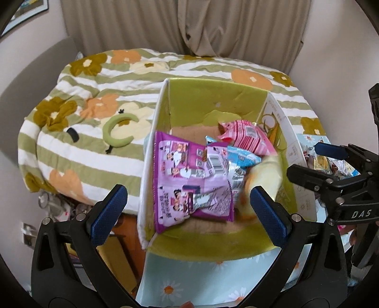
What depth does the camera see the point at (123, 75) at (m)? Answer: 0.800 m.
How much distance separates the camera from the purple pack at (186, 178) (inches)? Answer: Roughly 7.1 in.
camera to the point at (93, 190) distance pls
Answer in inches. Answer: The depth is 18.9 in.
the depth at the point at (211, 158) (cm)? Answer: Its depth is about 19.4 cm.
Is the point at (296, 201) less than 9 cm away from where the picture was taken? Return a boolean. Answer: False
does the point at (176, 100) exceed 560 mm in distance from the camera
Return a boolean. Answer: False
